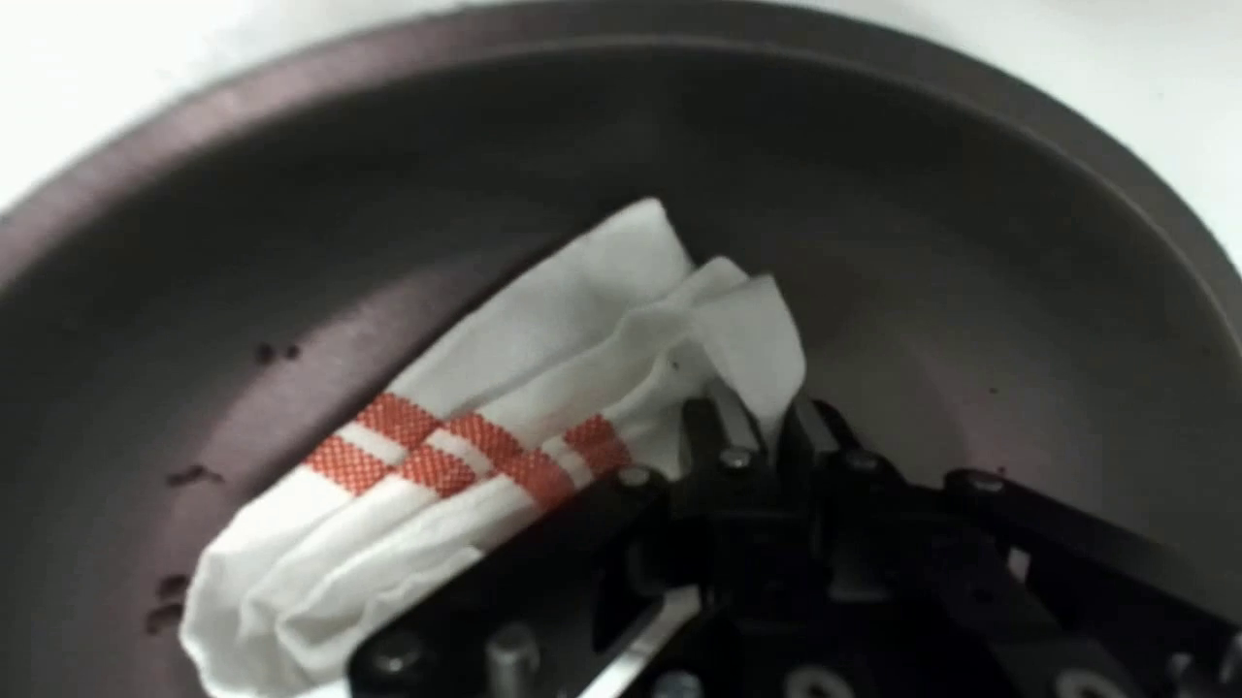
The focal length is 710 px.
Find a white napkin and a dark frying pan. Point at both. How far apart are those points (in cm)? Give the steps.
White napkin: pixel (537, 403), depth ≈ 16.4 cm
Dark frying pan: pixel (325, 205), depth ≈ 13.6 cm
Difference in the image plane ≈ 5.5 cm
Depth difference = 16.4 - 13.6 = 2.8 cm
Distance = √(difference in the image plane² + depth difference²) = √(5.5² + 2.8²) = 6.2 cm
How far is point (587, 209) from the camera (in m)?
0.159
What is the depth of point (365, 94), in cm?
10.5
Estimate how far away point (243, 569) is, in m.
0.160
